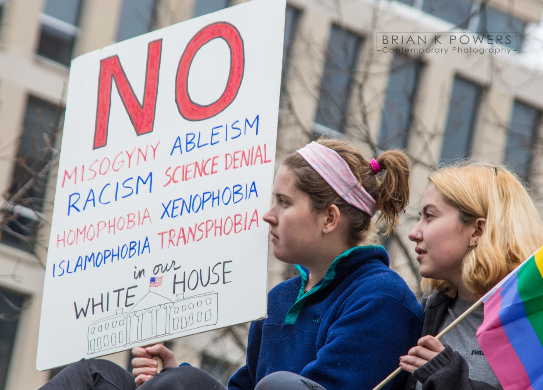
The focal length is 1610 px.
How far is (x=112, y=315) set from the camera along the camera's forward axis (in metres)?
5.95

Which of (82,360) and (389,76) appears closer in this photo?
(82,360)

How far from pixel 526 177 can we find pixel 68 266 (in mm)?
10423

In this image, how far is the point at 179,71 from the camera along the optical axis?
253 inches

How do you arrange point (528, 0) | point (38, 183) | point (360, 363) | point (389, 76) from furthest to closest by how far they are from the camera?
point (389, 76), point (528, 0), point (38, 183), point (360, 363)

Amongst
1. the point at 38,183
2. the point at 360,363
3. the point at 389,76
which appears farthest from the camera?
the point at 389,76

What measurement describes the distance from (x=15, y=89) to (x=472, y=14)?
1140cm

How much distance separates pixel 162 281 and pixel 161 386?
1.41 meters

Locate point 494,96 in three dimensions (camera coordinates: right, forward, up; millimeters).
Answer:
(4389, 31649, 1933)

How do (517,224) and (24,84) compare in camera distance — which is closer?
(517,224)

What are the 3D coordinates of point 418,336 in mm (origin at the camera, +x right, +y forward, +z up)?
(506, 5534, -486)

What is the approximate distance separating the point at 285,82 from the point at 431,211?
11708 millimetres

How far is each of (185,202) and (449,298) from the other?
1.06 meters

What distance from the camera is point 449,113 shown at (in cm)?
3101

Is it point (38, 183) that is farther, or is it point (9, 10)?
point (9, 10)

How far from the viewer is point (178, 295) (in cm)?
571

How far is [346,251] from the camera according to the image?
18.9ft

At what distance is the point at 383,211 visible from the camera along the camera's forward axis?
601 centimetres

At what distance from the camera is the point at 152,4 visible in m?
25.1

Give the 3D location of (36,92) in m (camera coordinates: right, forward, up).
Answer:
(-3.58, 24.58, 1.57)

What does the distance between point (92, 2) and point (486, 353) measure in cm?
2103

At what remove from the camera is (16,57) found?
24.3 m

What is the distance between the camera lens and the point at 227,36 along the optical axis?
6201 millimetres
